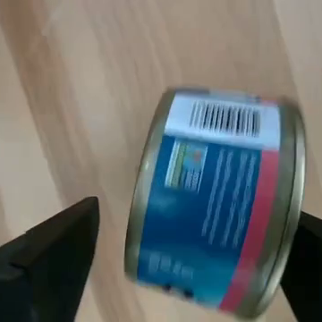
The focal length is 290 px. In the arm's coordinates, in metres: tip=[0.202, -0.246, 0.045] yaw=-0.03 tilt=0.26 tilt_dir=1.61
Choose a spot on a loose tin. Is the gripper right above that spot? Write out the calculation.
Loose tin: at (214, 201)
Going straight down, the gripper lands at: (177, 214)
Offset right in the image ≈ 0.006 m
Offset up in the image ≈ 0.014 m
Image right, in the arm's axes = (cos(yaw), sin(yaw)) = (cos(-0.03), sin(-0.03)) = (1.000, -0.030)
Image up, in the arm's axes = (-sin(yaw), cos(yaw)) = (0.030, 1.000)
Move = offset right · image right + offset up · image up = 0.006 · (1.000, -0.030) + 0.014 · (0.030, 1.000) = (0.006, 0.014) m
Goal = tip + move = (0.202, -0.246) + (0.006, 0.014) = (0.208, -0.232) m
Length of the move = √(0.006² + 0.014²) = 0.015 m
Lined up (within 0.02 m)? 0.015 < 0.02, so yes
